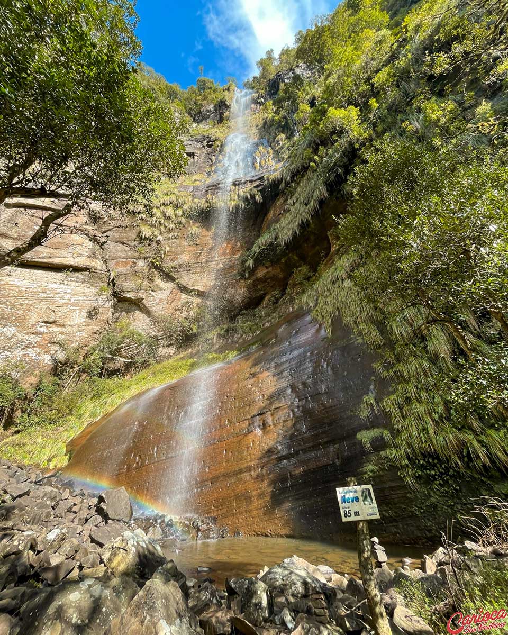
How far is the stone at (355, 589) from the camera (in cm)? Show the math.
Opposite edges: (358, 579), (358, 601)
True size ≈ 22.4 cm
Size in the image = 601 − 579 = 22 px
Focal length ≈ 270 px
Distance = focal length × true size ÷ size in the image = 270 × 22.4 ÷ 22 = 274.9 cm
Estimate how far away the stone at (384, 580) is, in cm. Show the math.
Opposite edges: (384, 564), (384, 592)
True size ≈ 27.7 cm
Size in the image = 592 − 564 = 28 px
Distance = focal length × true size ÷ size in the image = 270 × 27.7 ÷ 28 = 267.1 cm
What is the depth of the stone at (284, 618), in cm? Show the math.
Opposite edges: (286, 607), (286, 629)
True size ≈ 18.0 cm
Size in the image = 629 − 607 = 22 px
Distance = focal length × true size ÷ size in the image = 270 × 18.0 ÷ 22 = 220.9 cm
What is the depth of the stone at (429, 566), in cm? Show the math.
Opposite edges: (428, 555), (428, 575)
True size ≈ 20.3 cm
Size in the image = 575 − 555 = 20 px
Distance = focal length × true size ÷ size in the image = 270 × 20.3 ÷ 20 = 274.1 cm
